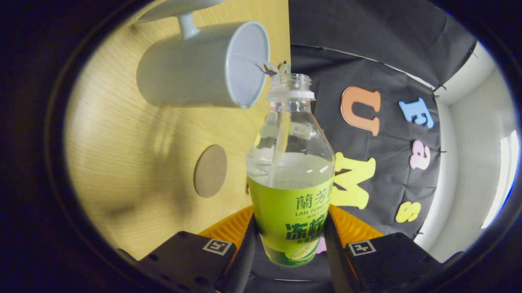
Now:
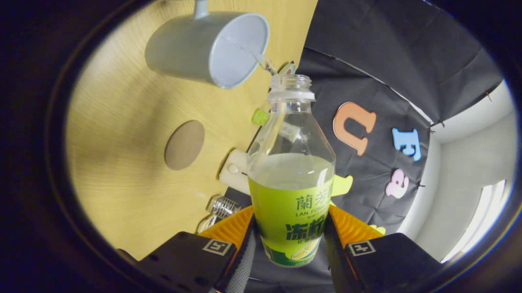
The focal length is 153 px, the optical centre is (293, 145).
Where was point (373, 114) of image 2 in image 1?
[376, 93]
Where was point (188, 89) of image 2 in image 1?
[198, 116]
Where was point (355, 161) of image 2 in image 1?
[372, 143]
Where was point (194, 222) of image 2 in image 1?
hidden
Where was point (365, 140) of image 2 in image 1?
[376, 119]
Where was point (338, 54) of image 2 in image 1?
[324, 44]
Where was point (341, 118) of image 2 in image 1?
[348, 104]
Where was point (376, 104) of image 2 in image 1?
[376, 83]
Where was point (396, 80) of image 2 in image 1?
[386, 56]
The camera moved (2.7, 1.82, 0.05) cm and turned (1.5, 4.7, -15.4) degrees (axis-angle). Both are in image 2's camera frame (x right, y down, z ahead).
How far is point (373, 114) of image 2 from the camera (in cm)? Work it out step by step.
Match in image 1: (376, 93)
Lens distortion: too large to triangulate
Estimated depth ≈ 87.7 cm
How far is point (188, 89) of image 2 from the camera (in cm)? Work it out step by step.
Match in image 1: (198, 116)
Lens distortion: too large to triangulate
Estimated depth ≈ 19.8 cm
